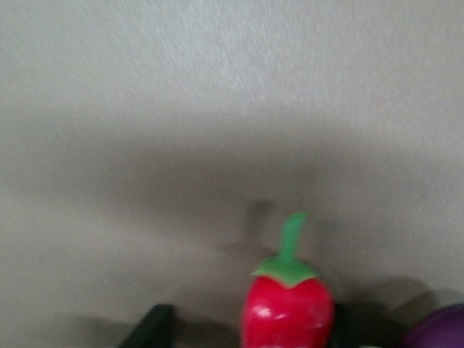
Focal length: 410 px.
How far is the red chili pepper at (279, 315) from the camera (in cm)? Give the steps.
Actual size: about 3.0 cm
Opposite edges: (242, 315), (334, 315)
Size in the image = 334 - 242 = 92 px
Distance from the camera = focal length * actual size / size in the image = 410 * 3.0 / 92 = 13.4 cm
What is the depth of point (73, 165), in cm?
13.8
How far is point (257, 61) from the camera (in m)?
0.14
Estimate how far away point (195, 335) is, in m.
0.15
